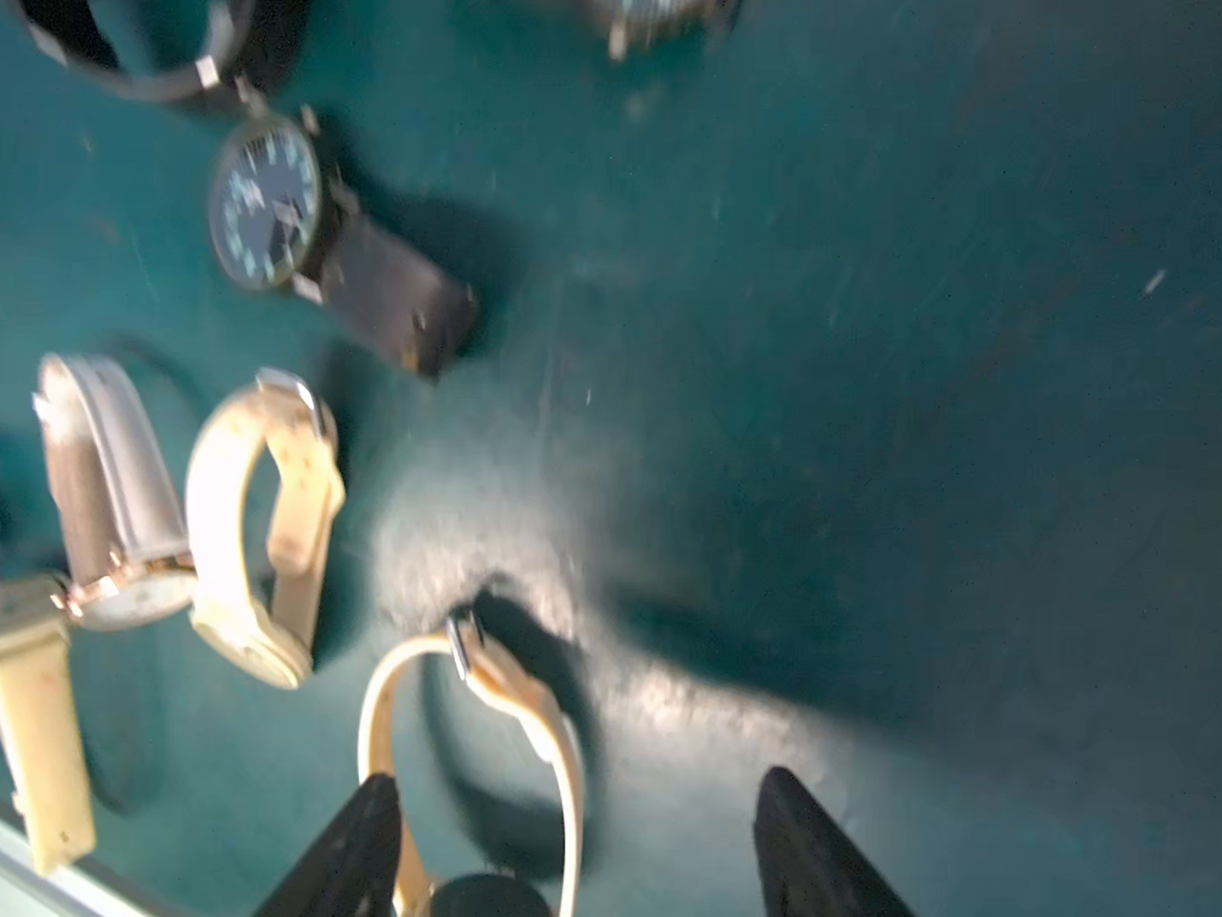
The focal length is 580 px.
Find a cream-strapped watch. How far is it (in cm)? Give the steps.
Pixel: (270, 415)
Endpoints: (232, 660), (288, 374)
Size in pixels = sqrt((288 - 232)^2 + (660 - 374)^2) = 291 px
Actual size ≈ 7.0 cm
Depth = focal length * actual size / size in pixels = 580 * 7.0 / 291 = 14.0 cm
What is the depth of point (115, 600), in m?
0.16
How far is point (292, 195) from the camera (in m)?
0.14
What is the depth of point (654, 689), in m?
0.14
